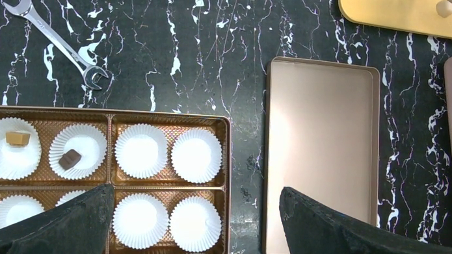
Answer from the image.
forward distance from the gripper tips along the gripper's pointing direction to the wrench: 11.0 inches
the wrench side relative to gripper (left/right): left
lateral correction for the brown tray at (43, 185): left
